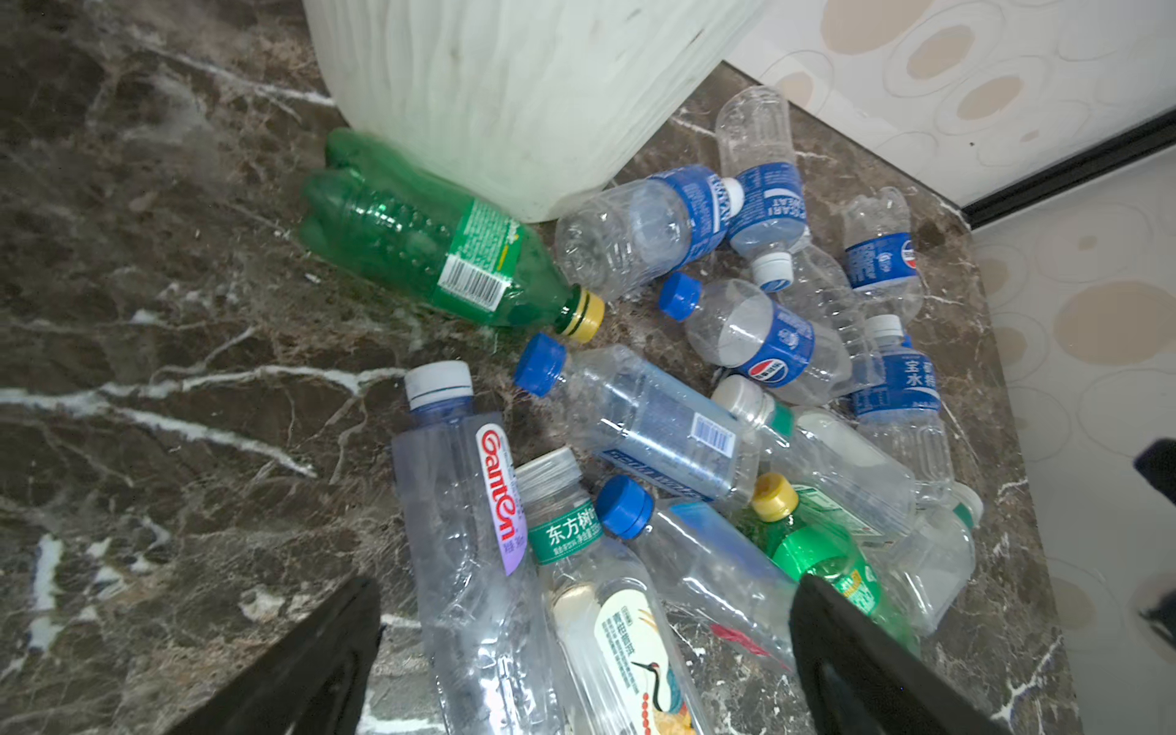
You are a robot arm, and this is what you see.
- In a swap of the green bottle located at (398, 225) and the yellow cap located at (590, 310), is the green bottle located at (398, 225)'s trip across the image toward the left or right?
- Right.
- Which direction, left or right in the image, do you nudge the yellow cap located at (590, 310) to move it farther from the green bottle located at (398, 225)?
- Right.
